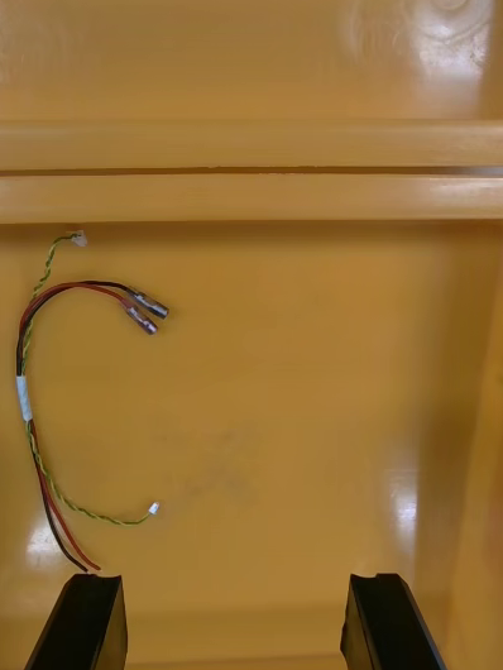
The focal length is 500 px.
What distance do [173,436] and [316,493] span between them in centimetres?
8.7

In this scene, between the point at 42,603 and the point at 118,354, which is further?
the point at 42,603

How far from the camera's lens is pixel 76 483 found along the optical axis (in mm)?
262

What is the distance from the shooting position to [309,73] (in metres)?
0.22

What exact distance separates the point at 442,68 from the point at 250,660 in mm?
342

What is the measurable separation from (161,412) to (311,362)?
0.08 meters

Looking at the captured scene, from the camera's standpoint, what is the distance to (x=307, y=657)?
30.7cm

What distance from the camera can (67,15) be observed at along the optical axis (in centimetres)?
20.5

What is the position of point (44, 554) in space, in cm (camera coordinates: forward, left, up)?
(27.2, 11.6, -12.3)

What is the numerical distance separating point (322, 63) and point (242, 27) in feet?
0.12

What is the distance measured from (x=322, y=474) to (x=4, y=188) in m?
0.21

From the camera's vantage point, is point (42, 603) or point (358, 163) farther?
point (42, 603)

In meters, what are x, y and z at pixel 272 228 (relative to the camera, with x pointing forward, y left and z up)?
(0.237, -0.010, 0.050)

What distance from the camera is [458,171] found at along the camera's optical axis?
0.17 m

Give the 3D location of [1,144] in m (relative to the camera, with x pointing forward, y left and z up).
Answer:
(0.159, 0.081, 0.061)

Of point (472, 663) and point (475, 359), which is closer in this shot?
point (475, 359)

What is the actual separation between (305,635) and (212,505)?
112 millimetres

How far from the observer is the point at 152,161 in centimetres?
16.4

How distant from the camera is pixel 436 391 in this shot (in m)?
0.27

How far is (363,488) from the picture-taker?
11.02 inches

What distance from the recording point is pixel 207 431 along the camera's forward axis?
0.858ft

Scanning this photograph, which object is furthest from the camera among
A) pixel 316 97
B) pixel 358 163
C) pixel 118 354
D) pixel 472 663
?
pixel 472 663

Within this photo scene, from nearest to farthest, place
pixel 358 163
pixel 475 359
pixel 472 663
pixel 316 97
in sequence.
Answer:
1. pixel 358 163
2. pixel 316 97
3. pixel 475 359
4. pixel 472 663
